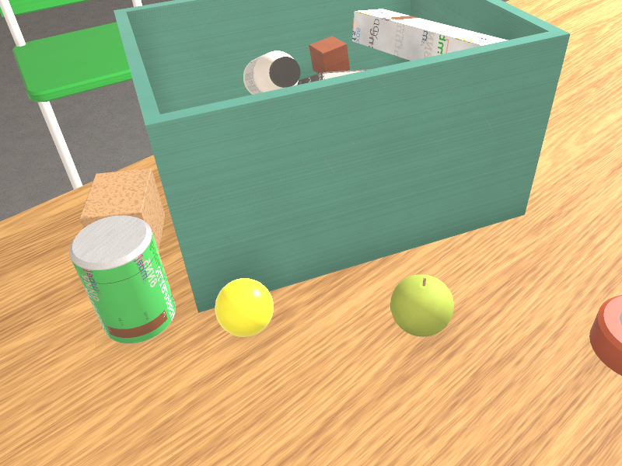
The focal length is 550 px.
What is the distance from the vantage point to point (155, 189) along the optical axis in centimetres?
66.5

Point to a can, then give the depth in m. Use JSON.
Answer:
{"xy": [124, 278], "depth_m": 0.486}

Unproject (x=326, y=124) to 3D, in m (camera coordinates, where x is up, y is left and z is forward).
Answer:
(0.096, -0.013, 0.487)

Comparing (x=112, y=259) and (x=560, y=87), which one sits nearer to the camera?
(x=112, y=259)

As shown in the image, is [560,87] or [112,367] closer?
[112,367]

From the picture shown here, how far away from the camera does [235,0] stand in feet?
2.215

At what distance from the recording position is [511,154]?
592 mm

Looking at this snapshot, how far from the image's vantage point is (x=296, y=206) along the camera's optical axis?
1.744 ft

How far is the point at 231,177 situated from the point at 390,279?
214 mm

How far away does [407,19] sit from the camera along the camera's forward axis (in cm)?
64.4

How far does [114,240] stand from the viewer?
497mm

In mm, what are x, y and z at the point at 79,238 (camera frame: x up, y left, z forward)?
(-5, 211, 501)

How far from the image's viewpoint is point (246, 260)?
1.807ft

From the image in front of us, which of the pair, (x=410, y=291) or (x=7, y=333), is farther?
(x=7, y=333)

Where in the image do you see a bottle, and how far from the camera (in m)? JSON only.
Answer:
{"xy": [271, 72], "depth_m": 0.552}

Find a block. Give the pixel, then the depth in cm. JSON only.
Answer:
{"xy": [329, 55], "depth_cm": 63.6}

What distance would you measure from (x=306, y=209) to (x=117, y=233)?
0.179 m

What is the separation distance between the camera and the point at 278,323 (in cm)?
55.5

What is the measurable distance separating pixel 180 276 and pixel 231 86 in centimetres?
27.9

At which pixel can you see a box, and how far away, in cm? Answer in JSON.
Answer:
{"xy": [412, 35], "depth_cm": 60.8}

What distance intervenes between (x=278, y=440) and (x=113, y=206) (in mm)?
310
